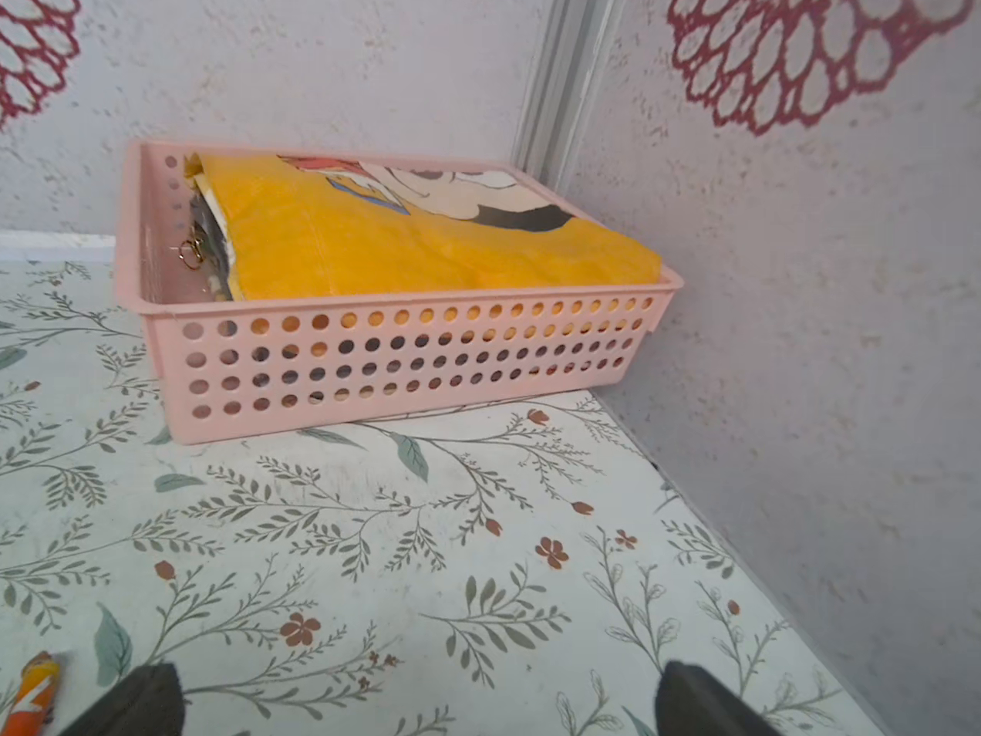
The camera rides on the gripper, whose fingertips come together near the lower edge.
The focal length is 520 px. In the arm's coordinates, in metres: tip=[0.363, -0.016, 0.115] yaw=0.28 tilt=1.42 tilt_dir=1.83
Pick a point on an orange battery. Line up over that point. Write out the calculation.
Orange battery: at (21, 732)
Spot straight below the gripper: below the image
Error right in the image ≈ -0.116 m
Error up in the image ≈ 0.028 m
Image right, in the arm's axes = (cos(yaw), sin(yaw)) = (cos(0.28), sin(0.28)) = (0.961, 0.276)
Image up, in the arm's axes = (-sin(yaw), cos(yaw)) = (-0.276, 0.961)
Move = error right × image right + error up × image up = -0.116 × (0.961, 0.276) + 0.028 × (-0.276, 0.961) = (-0.119, -0.005) m
Target = tip + move = (0.363, -0.016) + (-0.119, -0.005) = (0.244, -0.021) m
Length of the move = √((-0.119)² + (-0.005)²) = 0.119 m
Already lined up (within 0.02 m)? 0.119 ≥ 0.02, so no
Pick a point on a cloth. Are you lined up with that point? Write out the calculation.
Cloth: at (404, 239)
Spot straight below the gripper: below the image
Error right in the image ≈ -0.010 m
Error up in the image ≈ 0.240 m
Image right, in the arm's axes = (cos(yaw), sin(yaw)) = (cos(0.28), sin(0.28)) = (0.961, 0.276)
Image up, in the arm's axes = (-sin(yaw), cos(yaw)) = (-0.276, 0.961)
Move = error right × image right + error up × image up = -0.010 × (0.961, 0.276) + 0.240 × (-0.276, 0.961) = (-0.076, 0.228) m
Target = tip + move = (0.363, -0.016) + (-0.076, 0.228) = (0.287, 0.212) m
Length of the move = √((-0.076)² + 0.228²) = 0.240 m
Lined up (within 0.02 m)? 0.240 ≥ 0.02, so no
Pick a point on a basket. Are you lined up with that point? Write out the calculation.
Basket: at (404, 358)
Spot straight below the gripper: below the image
Error right in the image ≈ -0.003 m
Error up in the image ≈ 0.205 m
Image right, in the arm's axes = (cos(yaw), sin(yaw)) = (cos(0.28), sin(0.28)) = (0.961, 0.276)
Image up, in the arm's axes = (-sin(yaw), cos(yaw)) = (-0.276, 0.961)
Move = error right × image right + error up × image up = -0.003 × (0.961, 0.276) + 0.205 × (-0.276, 0.961) = (-0.059, 0.196) m
Target = tip + move = (0.363, -0.016) + (-0.059, 0.196) = (0.304, 0.180) m
Length of the move = √((-0.059)² + 0.196²) = 0.205 m
Lined up (within 0.02 m)? 0.205 ≥ 0.02, so no
